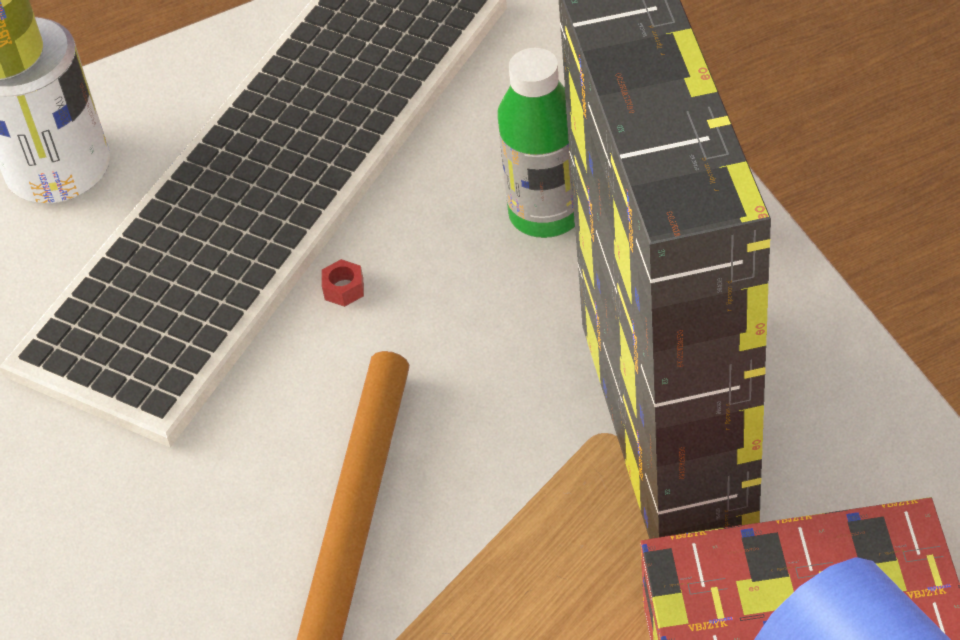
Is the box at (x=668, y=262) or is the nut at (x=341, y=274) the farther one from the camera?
nut
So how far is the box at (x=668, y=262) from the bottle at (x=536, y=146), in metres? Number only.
0.32
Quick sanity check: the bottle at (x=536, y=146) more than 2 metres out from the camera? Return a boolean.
False
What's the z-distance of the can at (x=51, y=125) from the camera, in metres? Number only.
1.32
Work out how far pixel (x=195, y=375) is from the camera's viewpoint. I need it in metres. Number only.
1.25
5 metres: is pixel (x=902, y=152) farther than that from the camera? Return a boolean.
False
